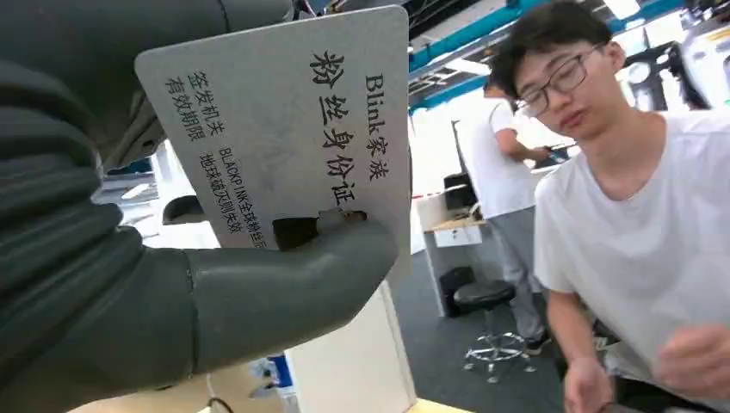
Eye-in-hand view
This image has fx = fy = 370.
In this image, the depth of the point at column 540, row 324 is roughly 1.95 m.
